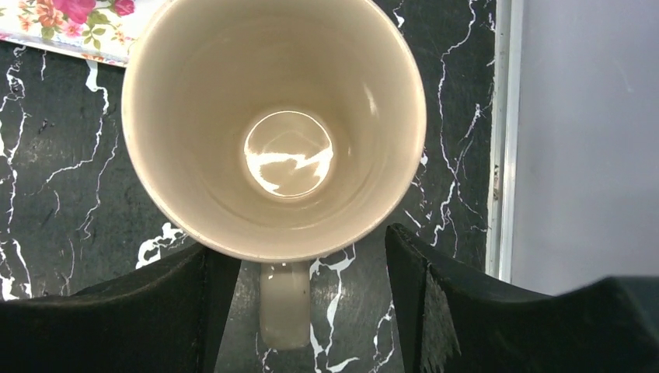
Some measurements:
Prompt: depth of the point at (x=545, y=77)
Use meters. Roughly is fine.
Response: 0.26 meters.

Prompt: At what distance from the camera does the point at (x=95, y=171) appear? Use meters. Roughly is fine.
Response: 0.23 meters.

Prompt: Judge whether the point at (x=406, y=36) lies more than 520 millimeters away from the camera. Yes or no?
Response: No.

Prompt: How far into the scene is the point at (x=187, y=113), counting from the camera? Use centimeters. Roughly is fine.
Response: 11 centimeters.

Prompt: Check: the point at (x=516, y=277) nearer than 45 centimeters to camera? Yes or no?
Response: Yes.

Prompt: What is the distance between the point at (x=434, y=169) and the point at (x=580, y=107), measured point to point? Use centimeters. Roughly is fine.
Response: 11 centimeters.

